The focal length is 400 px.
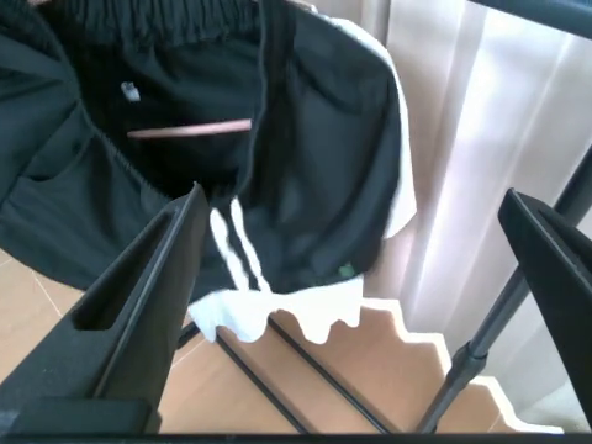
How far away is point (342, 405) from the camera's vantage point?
1.118m

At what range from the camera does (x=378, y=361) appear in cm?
119.5

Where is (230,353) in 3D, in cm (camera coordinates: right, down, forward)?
(-19.7, 40.2, 123.3)

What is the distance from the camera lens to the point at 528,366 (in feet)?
3.421

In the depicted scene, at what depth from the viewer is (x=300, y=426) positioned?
1.082 meters

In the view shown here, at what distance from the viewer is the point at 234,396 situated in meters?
1.157

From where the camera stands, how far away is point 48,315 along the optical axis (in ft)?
4.539

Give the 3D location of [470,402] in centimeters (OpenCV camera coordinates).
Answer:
(51.6, 53.2, 112.4)

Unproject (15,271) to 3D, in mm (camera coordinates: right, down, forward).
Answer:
(-1013, 181, 1503)

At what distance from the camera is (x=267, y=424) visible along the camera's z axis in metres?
1.095

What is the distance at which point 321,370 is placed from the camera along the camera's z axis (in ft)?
3.857

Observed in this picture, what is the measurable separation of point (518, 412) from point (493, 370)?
0.461ft

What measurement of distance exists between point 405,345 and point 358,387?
0.204 meters

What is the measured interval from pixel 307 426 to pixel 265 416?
0.403 feet

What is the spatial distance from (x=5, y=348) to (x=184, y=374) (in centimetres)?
59.8

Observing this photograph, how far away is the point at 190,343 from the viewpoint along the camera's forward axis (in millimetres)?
1269
